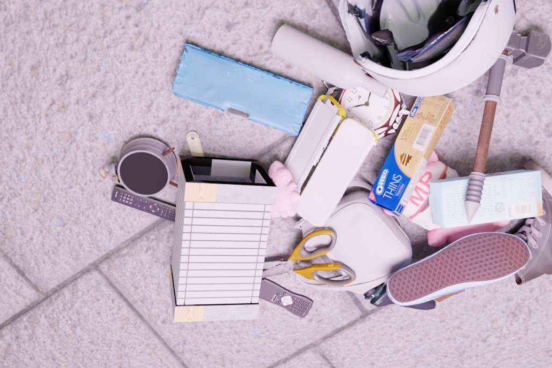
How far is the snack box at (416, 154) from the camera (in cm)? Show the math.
Edges: (441, 95), (384, 209)
Actual span ≈ 21.1 cm
Apparent span = √((441 - 384)² + (209 - 95)²) = 127 px
Focal length ≈ 490 px
Distance from the camera = focal length · actual span / apparent span = 490 · 21.1 / 127 = 81.4 cm
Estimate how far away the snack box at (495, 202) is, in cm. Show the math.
Edges: (429, 205), (542, 191)
Actual span ≈ 18.6 cm
Apparent span = √((542 - 429)² + (205 - 191)²) = 114 px
Distance from the camera = focal length · actual span / apparent span = 490 · 18.6 / 114 = 79.9 cm
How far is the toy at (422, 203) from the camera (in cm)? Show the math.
Edges: (430, 156), (506, 226)
Actual span ≈ 18.3 cm
Apparent span = √((506 - 430)² + (226 - 156)²) = 103 px
Distance from the camera = focal length · actual span / apparent span = 490 · 18.3 / 103 = 87.1 cm
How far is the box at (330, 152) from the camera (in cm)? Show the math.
Edges: (355, 119), (297, 214)
Actual span ≈ 18.7 cm
Apparent span = √((355 - 297)² + (214 - 119)²) = 111 px
Distance from the camera = focal length · actual span / apparent span = 490 · 18.7 / 111 = 82.5 cm
